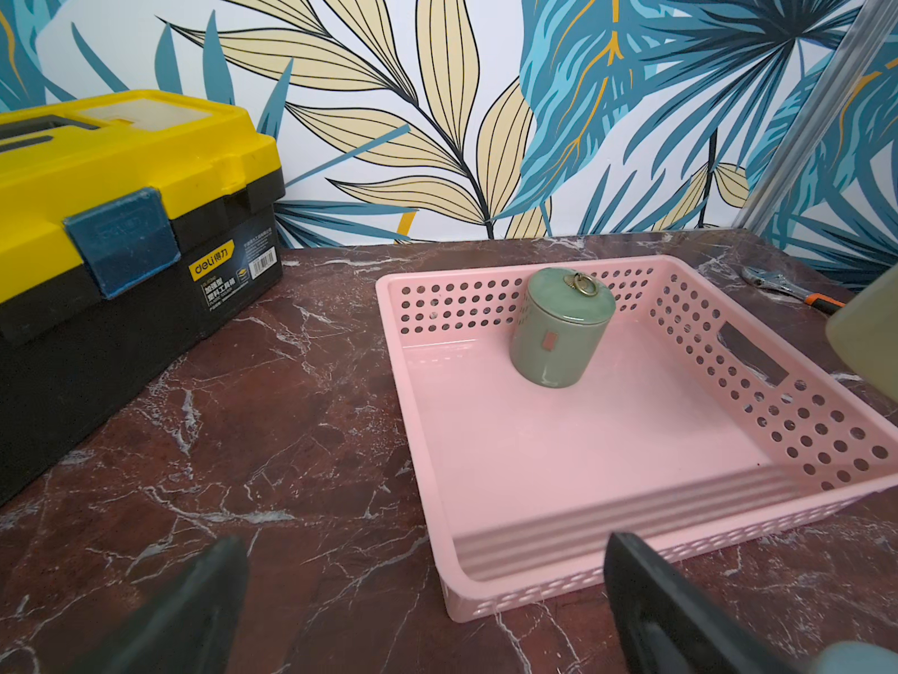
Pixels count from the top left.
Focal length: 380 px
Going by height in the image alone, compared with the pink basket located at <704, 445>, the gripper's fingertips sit lower.
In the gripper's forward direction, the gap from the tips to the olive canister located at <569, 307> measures 24.1 centimeters.
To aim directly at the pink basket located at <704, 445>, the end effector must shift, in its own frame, down.
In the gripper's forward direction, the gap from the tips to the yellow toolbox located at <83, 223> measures 18.8 centimeters.
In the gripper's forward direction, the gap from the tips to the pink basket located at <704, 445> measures 20.1 centimeters.
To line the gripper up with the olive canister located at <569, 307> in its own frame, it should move 12.6 centimeters to the right and 4.1 centimeters down.
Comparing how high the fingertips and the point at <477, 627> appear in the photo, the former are higher.
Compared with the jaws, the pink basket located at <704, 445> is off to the right.
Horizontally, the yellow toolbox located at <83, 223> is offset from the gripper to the left.
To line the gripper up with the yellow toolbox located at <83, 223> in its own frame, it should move 22.3 centimeters to the left and 3.8 centimeters up.
